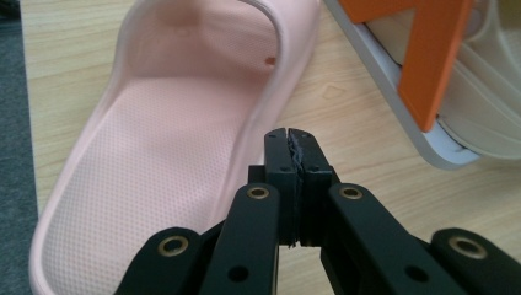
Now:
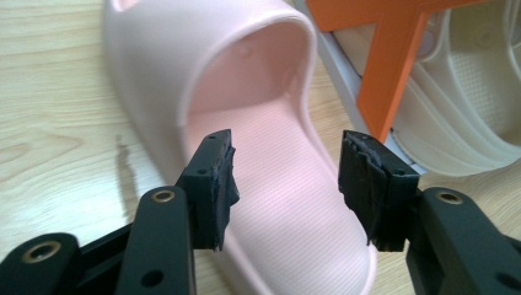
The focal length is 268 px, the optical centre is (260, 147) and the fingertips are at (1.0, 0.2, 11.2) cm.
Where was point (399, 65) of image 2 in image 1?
[445, 48]
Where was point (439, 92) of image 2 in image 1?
[490, 71]
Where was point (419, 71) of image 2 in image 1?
[466, 52]
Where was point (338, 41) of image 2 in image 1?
[372, 31]
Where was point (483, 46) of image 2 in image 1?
out of view
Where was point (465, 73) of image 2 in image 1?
[518, 48]
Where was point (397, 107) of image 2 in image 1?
[444, 91]
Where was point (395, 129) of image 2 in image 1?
[440, 115]
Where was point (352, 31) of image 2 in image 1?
[387, 19]
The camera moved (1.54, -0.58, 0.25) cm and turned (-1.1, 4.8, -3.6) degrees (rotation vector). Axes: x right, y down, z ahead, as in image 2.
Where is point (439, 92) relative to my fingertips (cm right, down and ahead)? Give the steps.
In image 1: (490, 71)
Lens distortion: small
With the camera's turn undone = (490, 71) rotated by (1.1, -4.8, 3.6) degrees = (459, 84)
Parallax in x = 459 - 439 = 20 px
Pixels from centre = 459 - 260 = 199 px
Depth = (focal length × move right - pixels from centre × move ahead) / parallax = (268 × 1.54 - 199 × 0.25) / 20 = (412.72 - 49.75) / 20 = 362.97 / 20 = 18.1 cm
Right of the camera = (x - centre x) × depth / focal length = (439 - 260) × 18.1 / 268 = 12.1 cm
Down from the camera = (y - centre y) × depth / focal length = (92 - 147) × 18.1 / 268 = -3.7 cm
From the fingertips = (right, down, depth) - fingertips = (12.1, -3.7, 18.1) - (1.0, 0.2, 11.2) = (11.1, -3.9, 6.9) cm
Between the fingers? no
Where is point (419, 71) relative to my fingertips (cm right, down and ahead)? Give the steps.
In image 1: (466, 52)
Lens distortion: small
With the camera's turn undone = (466, 52) rotated by (1.1, -4.8, 3.6) degrees = (439, 64)
Parallax in x = 439 - 419 = 20 px
Pixels from centre = 439 - 260 = 179 px
Depth = (focal length × move right - pixels from centre × move ahead) / parallax = (268 × 1.54 - 179 × 0.25) / 20 = (412.72 - 44.75) / 20 = 367.97 / 20 = 18.4 cm
Right of the camera = (x - centre x) × depth / focal length = (419 - 260) × 18.4 / 268 = 10.9 cm
Down from the camera = (y - centre y) × depth / focal length = (71 - 147) × 18.4 / 268 = -5.2 cm
From the fingertips = (right, down, depth) - fingertips = (10.9, -5.2, 18.4) - (1.0, 0.2, 11.2) = (9.9, -5.4, 7.2) cm
Between the fingers? no
